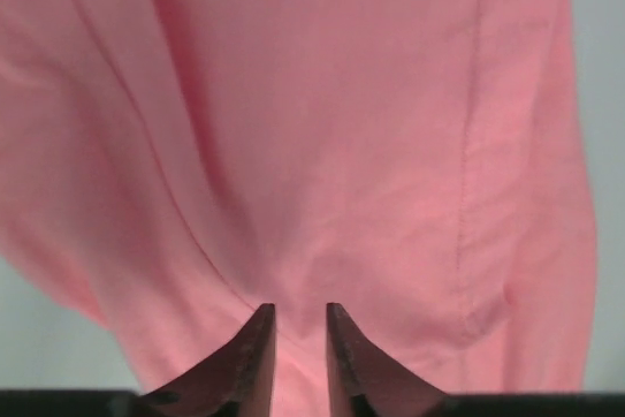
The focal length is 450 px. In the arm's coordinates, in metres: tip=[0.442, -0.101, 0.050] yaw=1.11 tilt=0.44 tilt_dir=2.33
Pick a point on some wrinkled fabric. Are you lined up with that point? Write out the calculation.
Wrinkled fabric: pixel (187, 153)
Where the gripper would land: (289, 275)
Gap right in the image ≈ -0.032 m
Gap up in the image ≈ 0.048 m
Image right, in the arm's axes = (cos(yaw), sin(yaw)) = (cos(1.11), sin(1.11)) = (0.445, 0.896)
Image up, in the arm's axes = (-sin(yaw), cos(yaw)) = (-0.896, 0.445)
Move = gap right * image right + gap up * image up = -0.032 * (0.445, 0.896) + 0.048 * (-0.896, 0.445) = (-0.057, -0.007) m
Goal = tip + move = (0.442, -0.101) + (-0.057, -0.007) = (0.385, -0.108) m
Distance to move = sqrt((-0.057)^2 + (-0.007)^2) = 0.057 m
Lined up (within 0.02 m)? 0.057 >= 0.02, so no
